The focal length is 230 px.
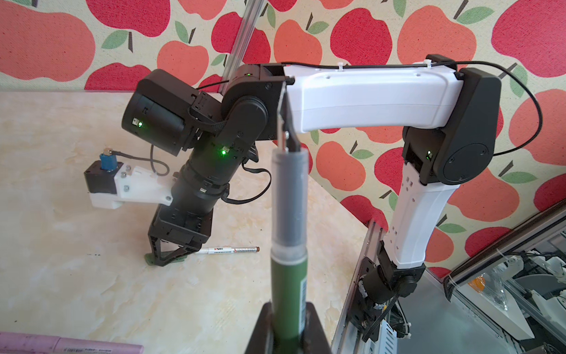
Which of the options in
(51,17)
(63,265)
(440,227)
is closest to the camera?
(63,265)

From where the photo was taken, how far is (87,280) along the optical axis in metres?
0.289

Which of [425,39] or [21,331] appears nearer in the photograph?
[21,331]

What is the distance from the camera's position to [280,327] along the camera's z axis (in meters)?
0.072

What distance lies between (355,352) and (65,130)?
25.53 inches

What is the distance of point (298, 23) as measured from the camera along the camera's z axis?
2.435ft

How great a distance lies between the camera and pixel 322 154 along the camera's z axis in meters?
0.815

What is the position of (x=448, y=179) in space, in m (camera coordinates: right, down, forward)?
(0.209, 0.004, 0.285)

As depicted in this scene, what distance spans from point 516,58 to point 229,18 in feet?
2.590

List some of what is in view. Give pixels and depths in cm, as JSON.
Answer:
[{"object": "dark green pen", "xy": [288, 290], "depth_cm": 6.8}]

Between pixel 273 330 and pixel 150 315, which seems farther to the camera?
pixel 150 315

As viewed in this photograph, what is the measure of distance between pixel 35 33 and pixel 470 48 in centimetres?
93.6

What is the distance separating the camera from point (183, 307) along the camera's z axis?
0.320 meters

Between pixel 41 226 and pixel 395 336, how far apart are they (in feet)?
2.080

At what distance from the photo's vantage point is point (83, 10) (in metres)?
0.474

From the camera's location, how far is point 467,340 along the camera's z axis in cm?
58.6

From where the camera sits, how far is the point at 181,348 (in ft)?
0.941

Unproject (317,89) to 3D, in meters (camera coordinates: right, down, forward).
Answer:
(0.034, -0.081, 0.227)
